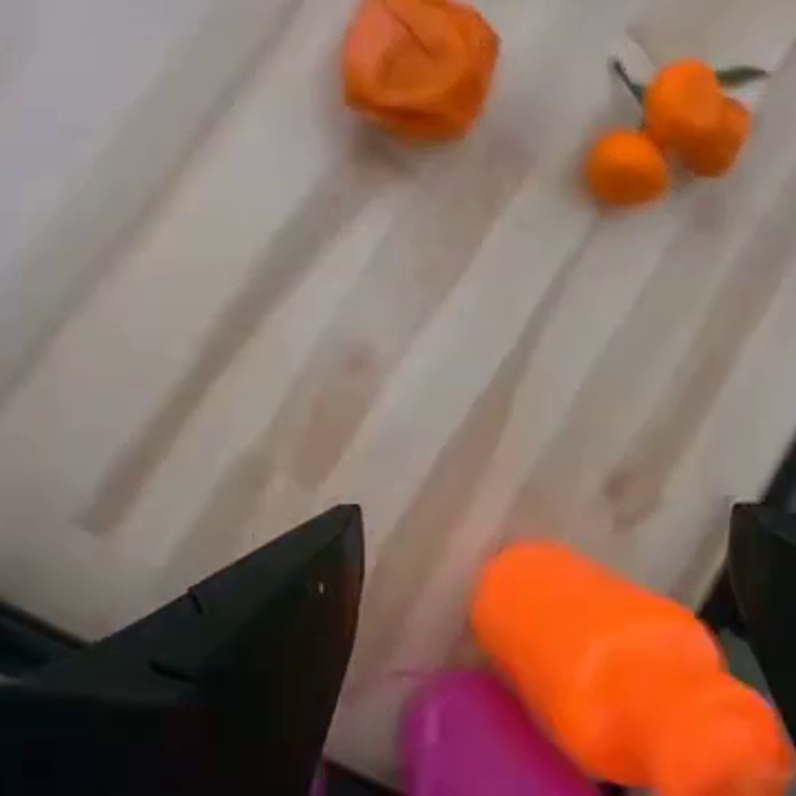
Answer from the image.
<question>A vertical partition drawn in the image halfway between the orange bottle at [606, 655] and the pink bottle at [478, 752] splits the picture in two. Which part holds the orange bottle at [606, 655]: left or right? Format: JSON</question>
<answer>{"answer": "right"}</answer>
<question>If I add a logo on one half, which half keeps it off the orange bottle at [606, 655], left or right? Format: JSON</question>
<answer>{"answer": "left"}</answer>
